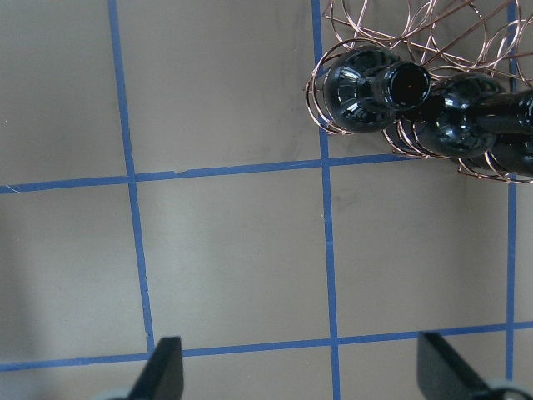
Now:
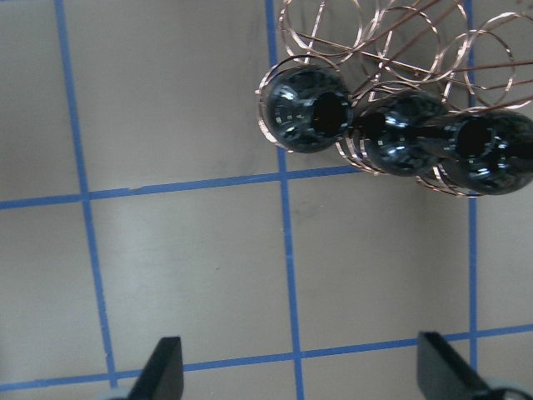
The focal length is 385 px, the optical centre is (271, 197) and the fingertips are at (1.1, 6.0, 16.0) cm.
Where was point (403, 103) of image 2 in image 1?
[459, 85]
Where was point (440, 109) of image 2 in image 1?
[499, 90]
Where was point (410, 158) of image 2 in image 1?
[467, 139]
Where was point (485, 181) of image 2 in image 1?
out of view
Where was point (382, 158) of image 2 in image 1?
[439, 139]
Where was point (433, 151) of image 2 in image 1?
[497, 129]
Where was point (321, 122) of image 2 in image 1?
[401, 93]
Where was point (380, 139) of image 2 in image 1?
[437, 120]
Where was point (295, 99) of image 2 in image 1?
[359, 78]
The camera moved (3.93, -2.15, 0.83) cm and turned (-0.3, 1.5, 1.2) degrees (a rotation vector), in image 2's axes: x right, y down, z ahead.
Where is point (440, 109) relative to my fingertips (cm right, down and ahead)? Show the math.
Same point in image 1: (499, 90)
Lens distortion: small
With the camera's turn undone = (499, 90) rotated by (0.3, -1.5, -1.2) degrees = (484, 85)
Parallax in x = 484 - 440 = 44 px
Pixels from centre = 484 - 271 = 213 px
Depth = (focal length · move right - pixels from centre · move ahead) / parallax = (385 · 3.93 - 213 · 0.83) / 44 = (1513.05 - 176.79) / 44 = 1336.26 / 44 = 30.4 cm
Right of the camera = (x - centre x) · depth / focal length = (440 - 271) · 30.4 / 385 = 13.3 cm
Down from the camera = (y - centre y) · depth / focal length = (109 - 197) · 30.4 / 385 = -6.9 cm
Offset = (right, down, depth) - fingertips = (13.3, -6.9, 30.4) - (1.1, 6.0, 16.0) = (12.2, -12.9, 14.4) cm
Between the fingers? no
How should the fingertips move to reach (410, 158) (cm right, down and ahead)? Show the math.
Same point in image 1: (467, 139)
Lens distortion: small
With the camera's turn undone = (467, 139) rotated by (0.3, -1.5, -1.2) degrees = (453, 134)
Parallax in x = 453 - 410 = 43 px
Pixels from centre = 453 - 271 = 182 px
Depth = (focal length · move right - pixels from centre · move ahead) / parallax = (385 · 3.93 - 182 · 0.83) / 43 = (1513.05 - 151.06) / 43 = 1361.99 / 43 = 31.7 cm
Right of the camera = (x - centre x) · depth / focal length = (410 - 271) · 31.7 / 385 = 11.4 cm
Down from the camera = (y - centre y) · depth / focal length = (158 - 197) · 31.7 / 385 = -3.2 cm
Offset = (right, down, depth) - fingertips = (11.4, -3.2, 31.7) - (1.1, 6.0, 16.0) = (10.3, -9.2, 15.7) cm
Between the fingers? no
